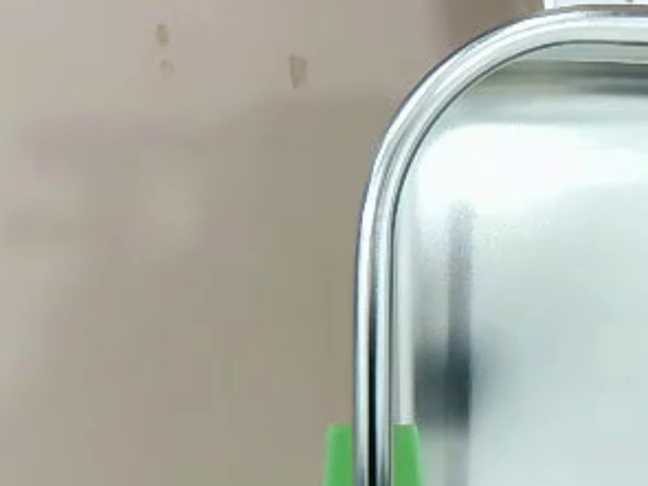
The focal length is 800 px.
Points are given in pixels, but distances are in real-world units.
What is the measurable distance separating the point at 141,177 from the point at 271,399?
108 mm

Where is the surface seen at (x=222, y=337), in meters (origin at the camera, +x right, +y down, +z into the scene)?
(-0.043, 0.039, 0.332)

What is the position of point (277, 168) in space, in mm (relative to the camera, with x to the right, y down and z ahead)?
(-19, -31, 330)

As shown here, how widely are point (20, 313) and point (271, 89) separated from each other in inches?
5.66

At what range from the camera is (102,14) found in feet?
1.067

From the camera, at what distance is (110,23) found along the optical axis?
32.6cm

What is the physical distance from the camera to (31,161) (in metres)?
0.327

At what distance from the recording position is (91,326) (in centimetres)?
33.1

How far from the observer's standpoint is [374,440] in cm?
12.3

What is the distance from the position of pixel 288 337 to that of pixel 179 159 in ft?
0.286

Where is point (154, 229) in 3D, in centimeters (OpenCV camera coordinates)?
(-7.1, -0.6, 33.0)

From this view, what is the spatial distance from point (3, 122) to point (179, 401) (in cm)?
14.2

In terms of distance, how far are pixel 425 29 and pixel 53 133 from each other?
0.164 meters

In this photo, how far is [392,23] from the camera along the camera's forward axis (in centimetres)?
33.0

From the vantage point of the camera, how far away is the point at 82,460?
33.3cm

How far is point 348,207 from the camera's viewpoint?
1.087 ft

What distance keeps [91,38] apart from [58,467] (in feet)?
0.608

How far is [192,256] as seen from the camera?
1.085 feet
